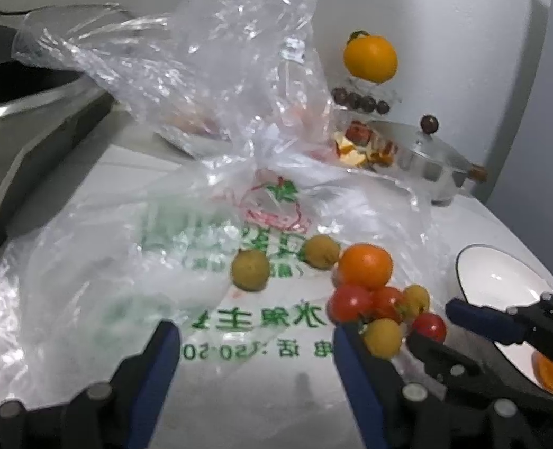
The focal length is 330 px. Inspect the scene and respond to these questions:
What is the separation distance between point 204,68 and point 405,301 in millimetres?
261

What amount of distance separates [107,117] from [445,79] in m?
0.73

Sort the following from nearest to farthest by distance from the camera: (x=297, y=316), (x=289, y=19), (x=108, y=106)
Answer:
(x=297, y=316), (x=289, y=19), (x=108, y=106)

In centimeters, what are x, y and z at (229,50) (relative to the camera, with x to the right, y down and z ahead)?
(-4.1, -16.5, 27.3)

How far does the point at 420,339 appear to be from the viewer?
162 mm

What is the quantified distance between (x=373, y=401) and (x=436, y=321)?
139 millimetres

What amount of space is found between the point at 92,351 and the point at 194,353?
55 millimetres

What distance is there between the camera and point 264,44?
0.29 metres

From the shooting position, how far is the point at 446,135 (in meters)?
0.74

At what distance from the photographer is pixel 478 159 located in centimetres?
81.1

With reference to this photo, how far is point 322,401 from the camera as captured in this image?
0.489ft

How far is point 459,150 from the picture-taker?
0.78 metres

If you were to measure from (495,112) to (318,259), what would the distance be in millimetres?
854

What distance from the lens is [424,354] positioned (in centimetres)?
15.5

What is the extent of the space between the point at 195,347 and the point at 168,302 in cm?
3.6

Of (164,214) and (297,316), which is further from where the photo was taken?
(164,214)

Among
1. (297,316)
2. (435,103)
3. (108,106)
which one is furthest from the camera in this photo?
(435,103)

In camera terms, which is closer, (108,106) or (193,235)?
(193,235)

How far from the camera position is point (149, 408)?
72mm

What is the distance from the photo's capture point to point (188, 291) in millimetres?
193

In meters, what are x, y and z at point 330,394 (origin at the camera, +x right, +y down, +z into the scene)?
(0.030, 0.089, 0.153)

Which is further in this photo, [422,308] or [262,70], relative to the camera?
[262,70]

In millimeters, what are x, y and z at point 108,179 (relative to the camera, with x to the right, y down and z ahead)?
(-164, -47, 288)
